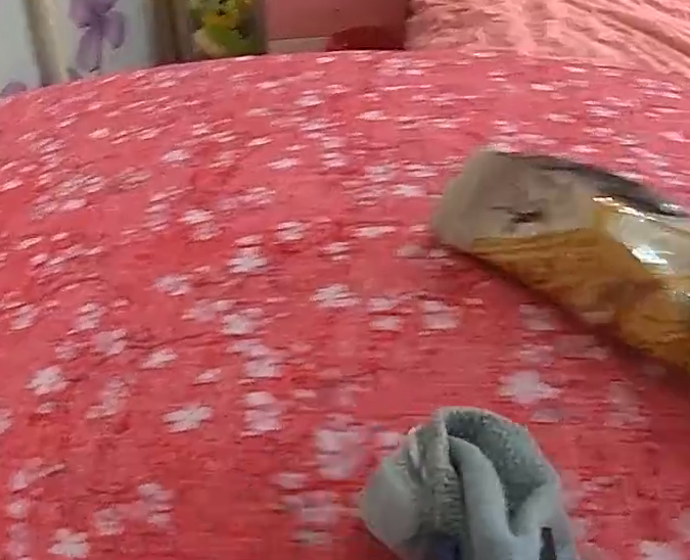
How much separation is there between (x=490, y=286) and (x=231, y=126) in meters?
0.17

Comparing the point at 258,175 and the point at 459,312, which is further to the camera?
the point at 258,175

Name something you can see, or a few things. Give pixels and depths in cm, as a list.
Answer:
- sock (487,513): 10.9 cm

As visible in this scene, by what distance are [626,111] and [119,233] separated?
255 millimetres

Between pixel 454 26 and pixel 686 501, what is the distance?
4.093ft

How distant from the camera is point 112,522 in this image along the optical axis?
146mm

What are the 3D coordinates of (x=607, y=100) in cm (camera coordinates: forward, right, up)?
(31.8, 13.8, 10.4)

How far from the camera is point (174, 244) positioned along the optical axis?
23.4 centimetres

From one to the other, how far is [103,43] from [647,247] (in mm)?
1811

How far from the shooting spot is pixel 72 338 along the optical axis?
0.20 metres

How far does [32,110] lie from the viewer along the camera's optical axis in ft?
1.24

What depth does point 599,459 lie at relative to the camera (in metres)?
0.15

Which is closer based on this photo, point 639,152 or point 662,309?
point 662,309

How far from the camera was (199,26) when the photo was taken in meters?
1.98

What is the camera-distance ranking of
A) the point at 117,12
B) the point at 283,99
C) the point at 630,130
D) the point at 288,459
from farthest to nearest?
the point at 117,12, the point at 283,99, the point at 630,130, the point at 288,459

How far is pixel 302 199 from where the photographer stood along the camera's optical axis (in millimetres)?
250

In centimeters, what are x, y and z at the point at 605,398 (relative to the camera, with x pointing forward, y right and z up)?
(16.2, 7.2, -3.2)

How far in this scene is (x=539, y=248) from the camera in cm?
19.1
